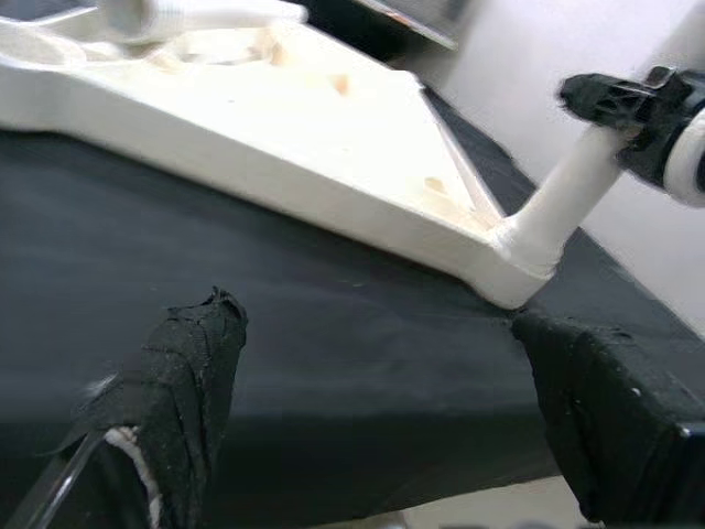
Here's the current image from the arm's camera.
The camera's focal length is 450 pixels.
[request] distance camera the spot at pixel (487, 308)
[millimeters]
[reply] Maybe 347 mm.
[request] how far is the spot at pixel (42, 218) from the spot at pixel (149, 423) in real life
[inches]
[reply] About 7.5 in, straight-line.
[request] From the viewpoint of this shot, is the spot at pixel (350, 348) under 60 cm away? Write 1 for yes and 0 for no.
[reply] 1
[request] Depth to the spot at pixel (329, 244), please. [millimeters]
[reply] Estimated at 302 mm.
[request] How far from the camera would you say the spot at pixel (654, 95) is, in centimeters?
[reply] Roughly 26.3 cm from the viewpoint.
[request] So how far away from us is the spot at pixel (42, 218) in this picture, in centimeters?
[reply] Depth: 20.3 cm.
